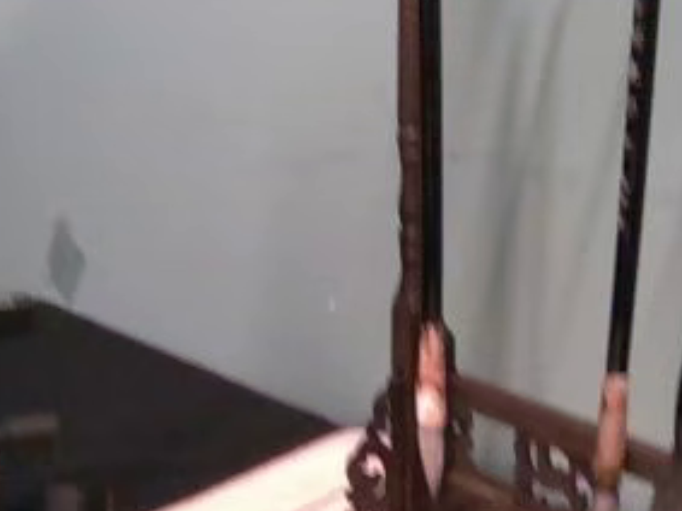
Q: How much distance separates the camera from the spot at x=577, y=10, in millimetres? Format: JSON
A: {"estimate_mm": 434}
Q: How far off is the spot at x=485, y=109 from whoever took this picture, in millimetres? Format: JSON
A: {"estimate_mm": 481}
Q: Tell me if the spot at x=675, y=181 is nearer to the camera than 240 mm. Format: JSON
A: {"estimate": false}
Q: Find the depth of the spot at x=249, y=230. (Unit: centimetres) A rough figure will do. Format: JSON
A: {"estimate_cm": 64}
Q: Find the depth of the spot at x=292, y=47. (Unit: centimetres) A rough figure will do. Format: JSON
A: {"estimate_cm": 57}
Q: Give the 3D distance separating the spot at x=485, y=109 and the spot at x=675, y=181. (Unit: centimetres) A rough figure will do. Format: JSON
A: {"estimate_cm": 11}
